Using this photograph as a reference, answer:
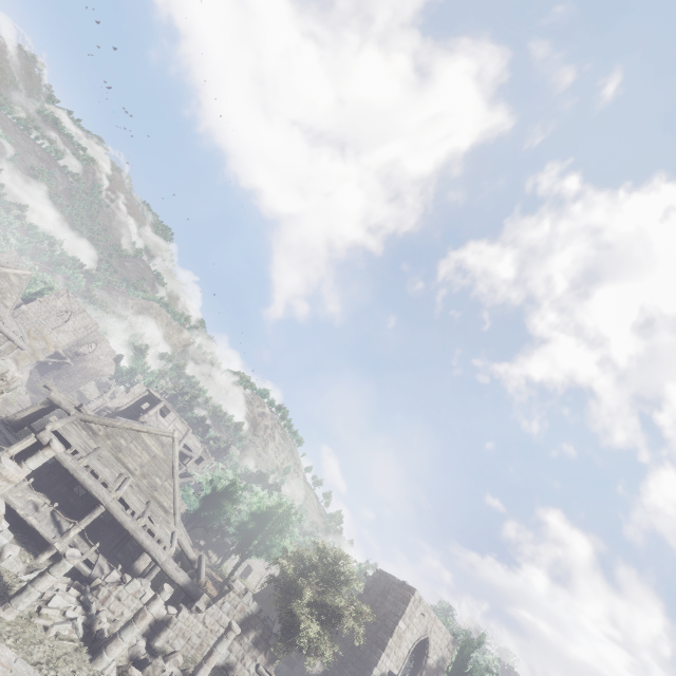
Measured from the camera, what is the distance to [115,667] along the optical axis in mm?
11938

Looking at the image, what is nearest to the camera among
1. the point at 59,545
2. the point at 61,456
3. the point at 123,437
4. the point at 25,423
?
the point at 59,545

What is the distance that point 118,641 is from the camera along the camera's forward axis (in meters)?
12.0

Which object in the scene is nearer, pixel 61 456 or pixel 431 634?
pixel 61 456

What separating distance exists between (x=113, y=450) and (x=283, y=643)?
13.6 metres

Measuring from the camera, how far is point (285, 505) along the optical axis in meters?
31.2

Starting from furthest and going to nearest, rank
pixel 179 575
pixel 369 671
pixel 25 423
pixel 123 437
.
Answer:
pixel 25 423
pixel 369 671
pixel 123 437
pixel 179 575

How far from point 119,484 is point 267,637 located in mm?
10842

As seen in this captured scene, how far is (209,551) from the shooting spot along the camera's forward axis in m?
41.2

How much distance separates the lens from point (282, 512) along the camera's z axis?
3056cm

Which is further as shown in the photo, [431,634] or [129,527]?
[431,634]

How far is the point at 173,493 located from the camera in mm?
19875

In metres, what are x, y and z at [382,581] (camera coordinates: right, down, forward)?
(3.44, 18.68, 25.94)

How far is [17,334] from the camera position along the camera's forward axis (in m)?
30.1

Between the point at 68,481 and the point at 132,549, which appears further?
the point at 132,549

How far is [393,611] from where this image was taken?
2339cm

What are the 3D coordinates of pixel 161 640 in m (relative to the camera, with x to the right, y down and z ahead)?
(-7.73, 13.22, 14.77)

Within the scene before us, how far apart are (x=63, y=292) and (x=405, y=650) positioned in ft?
167

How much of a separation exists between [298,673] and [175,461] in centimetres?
1789

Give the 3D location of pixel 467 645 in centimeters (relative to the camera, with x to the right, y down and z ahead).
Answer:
(991, 2357, 2588)

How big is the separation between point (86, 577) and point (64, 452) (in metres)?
5.68

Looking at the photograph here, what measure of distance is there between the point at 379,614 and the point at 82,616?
1911 centimetres

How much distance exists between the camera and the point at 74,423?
711 inches
